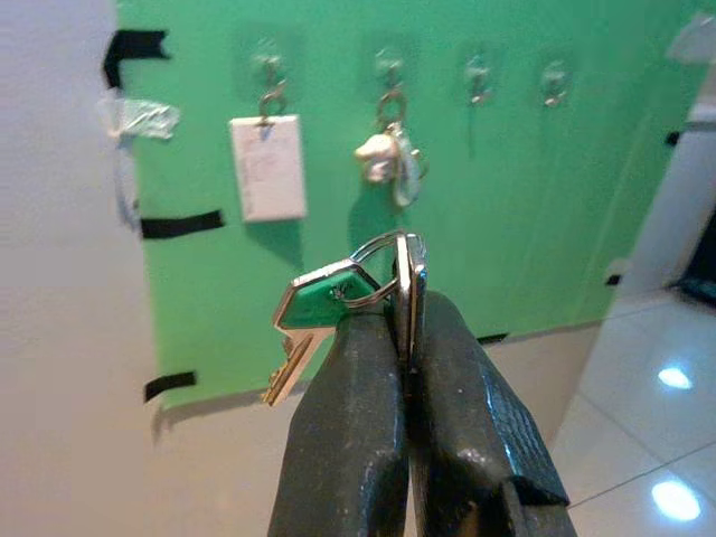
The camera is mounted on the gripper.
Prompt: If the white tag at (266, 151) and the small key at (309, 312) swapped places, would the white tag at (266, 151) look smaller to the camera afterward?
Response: No.

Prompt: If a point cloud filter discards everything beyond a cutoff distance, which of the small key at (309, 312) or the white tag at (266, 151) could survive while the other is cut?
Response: The small key.

